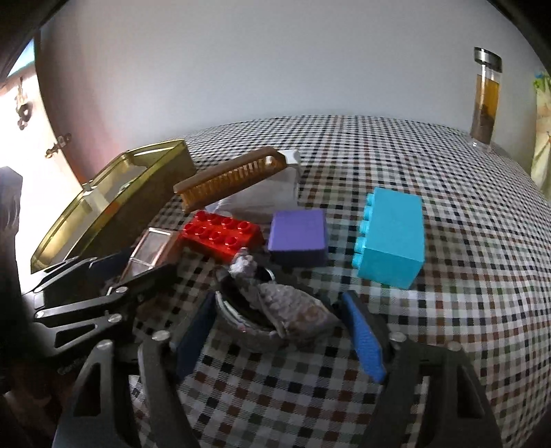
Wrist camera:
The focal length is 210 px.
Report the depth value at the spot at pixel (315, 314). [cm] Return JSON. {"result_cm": 9.2}
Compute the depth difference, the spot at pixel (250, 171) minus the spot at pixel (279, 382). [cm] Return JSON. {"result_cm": 7.4}
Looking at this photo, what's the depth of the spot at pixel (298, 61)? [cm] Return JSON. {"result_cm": 31.4}
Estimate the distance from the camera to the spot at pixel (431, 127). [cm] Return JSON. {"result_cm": 30.5}
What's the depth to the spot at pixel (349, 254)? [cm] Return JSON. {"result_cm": 14.4}
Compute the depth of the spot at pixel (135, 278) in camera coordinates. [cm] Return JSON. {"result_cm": 10.9}
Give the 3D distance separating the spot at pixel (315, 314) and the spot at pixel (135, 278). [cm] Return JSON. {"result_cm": 10.9}
